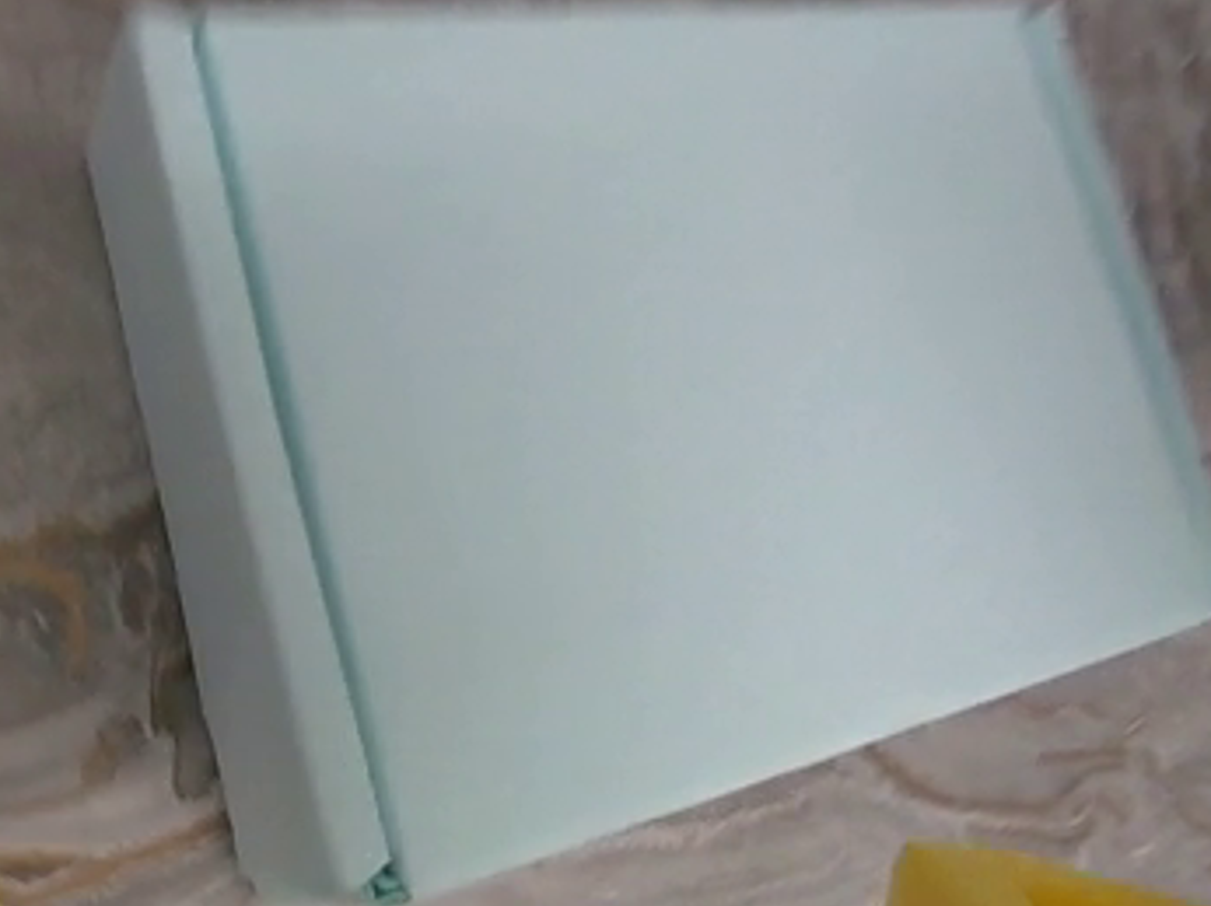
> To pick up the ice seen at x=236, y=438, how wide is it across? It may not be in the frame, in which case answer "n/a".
n/a
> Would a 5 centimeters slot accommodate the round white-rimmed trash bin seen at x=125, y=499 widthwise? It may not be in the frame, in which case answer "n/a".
n/a
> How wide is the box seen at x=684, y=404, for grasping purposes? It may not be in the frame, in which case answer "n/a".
about 10.0 centimeters
